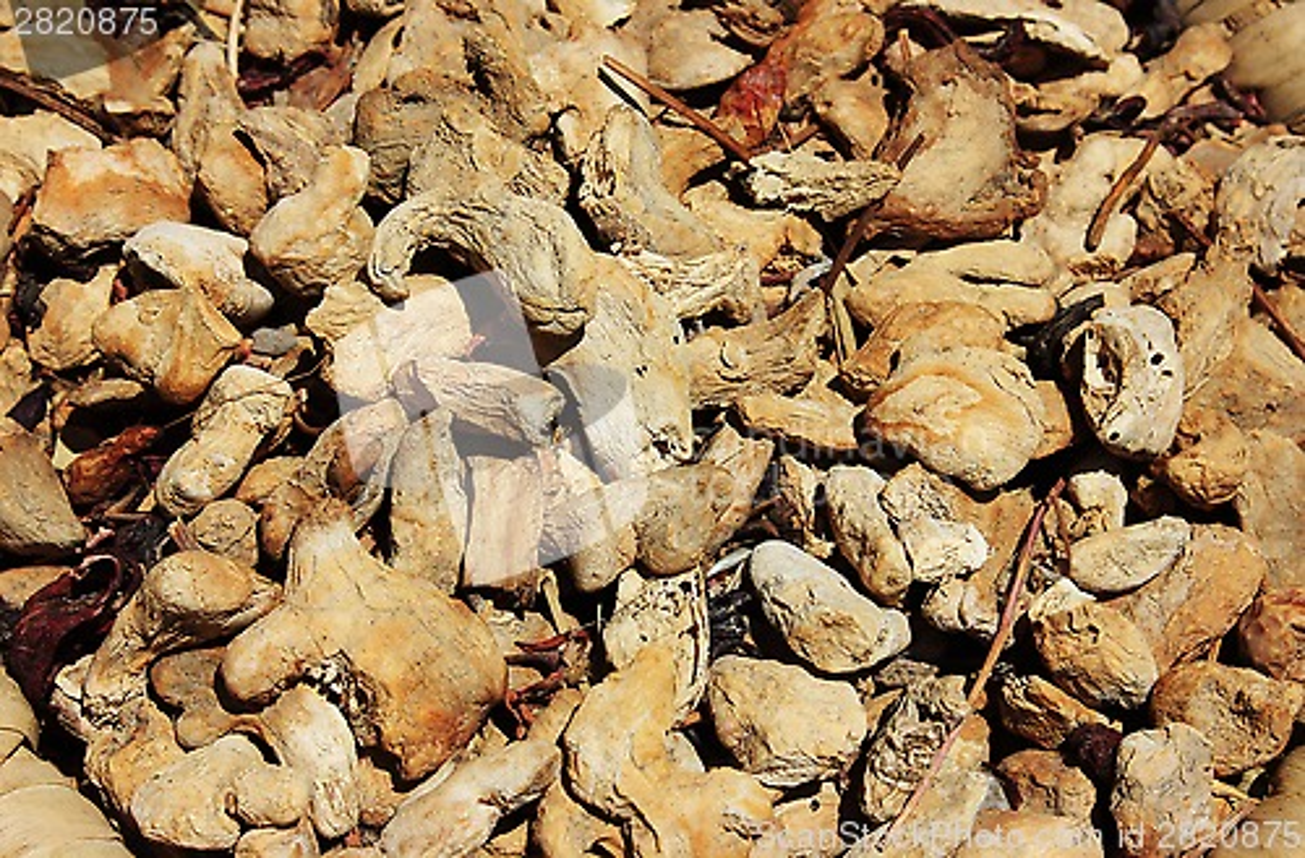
how far is it the dry plant stem near [987, 661] to the pale tan ginger piece near [371, 648]
Report lengths in centimeters.
10.7 centimeters

Along the viewing direction, how far away is the pale tan ginger piece near [371, 648]? Report lengths in centimeters.
34.9 centimeters

How far is the dry plant stem near [987, 661] from me, looking through this camera? Report lengths in centimeters.
36.9 centimeters

Say the depth of the point at [390, 580]. Report lengths in centimeters.
35.5 centimeters

How far does the camera sit from the point at [685, 32]? Report lengths in centimeters.
41.9 centimeters

For this image, is the point at [815, 538] less than 90 centimeters away from the camera? Return a boolean.
True

what depth is the point at [390, 442] at
Report lengths in centimeters.
36.8 centimeters

